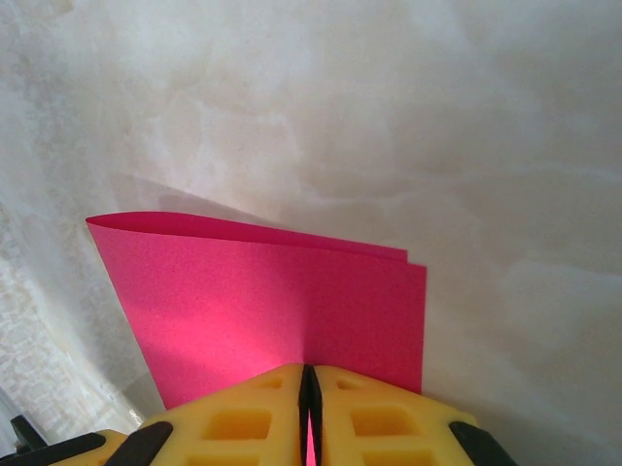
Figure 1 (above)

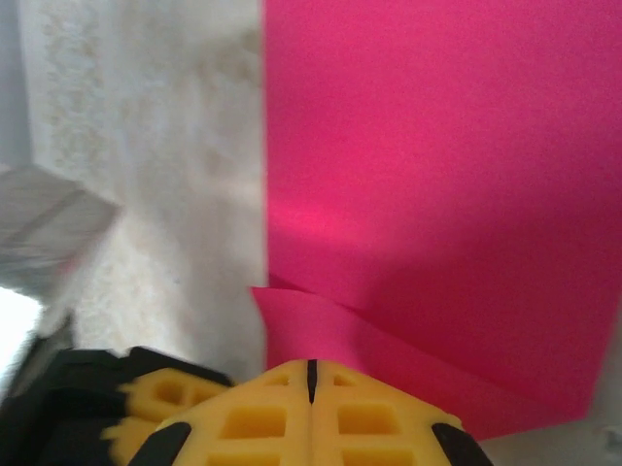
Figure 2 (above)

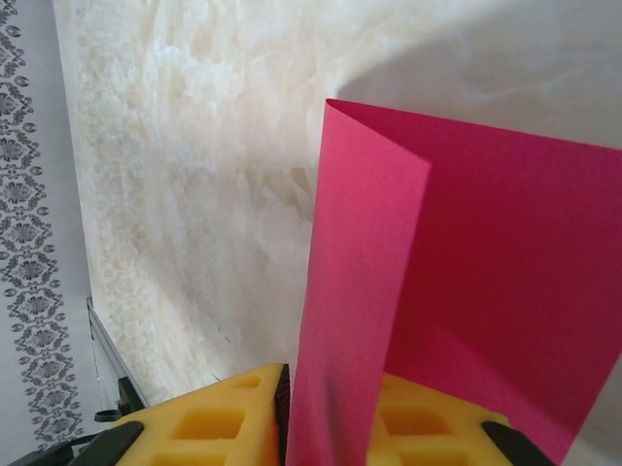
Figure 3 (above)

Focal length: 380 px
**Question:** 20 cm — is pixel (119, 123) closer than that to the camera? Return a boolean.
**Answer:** False

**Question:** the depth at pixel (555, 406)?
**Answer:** 8.7 cm

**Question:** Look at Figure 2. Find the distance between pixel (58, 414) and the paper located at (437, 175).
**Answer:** 12.3 cm

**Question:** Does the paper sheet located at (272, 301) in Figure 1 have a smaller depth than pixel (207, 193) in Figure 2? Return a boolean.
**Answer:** True

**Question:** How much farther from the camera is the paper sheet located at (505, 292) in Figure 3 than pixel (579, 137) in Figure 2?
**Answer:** 2.4 cm

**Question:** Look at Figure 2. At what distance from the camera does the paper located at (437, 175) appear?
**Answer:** 8.5 cm

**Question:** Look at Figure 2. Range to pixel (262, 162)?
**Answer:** 13.2 cm

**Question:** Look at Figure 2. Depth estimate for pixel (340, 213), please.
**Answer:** 10.8 cm

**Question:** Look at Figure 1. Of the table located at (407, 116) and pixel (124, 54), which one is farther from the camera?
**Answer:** Pixel (124, 54)

